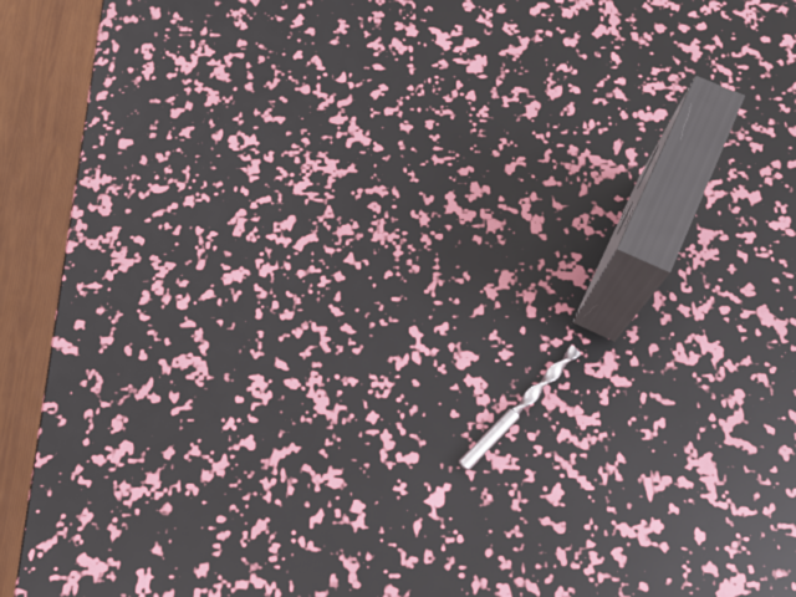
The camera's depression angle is 69°.
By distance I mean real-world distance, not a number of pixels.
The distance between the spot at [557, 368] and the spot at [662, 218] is 10.9 centimeters.
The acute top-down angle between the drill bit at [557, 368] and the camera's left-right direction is 45°.
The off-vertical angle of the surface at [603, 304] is 0°.
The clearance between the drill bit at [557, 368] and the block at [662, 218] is 1.4 centimeters.
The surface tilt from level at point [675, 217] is 0°.
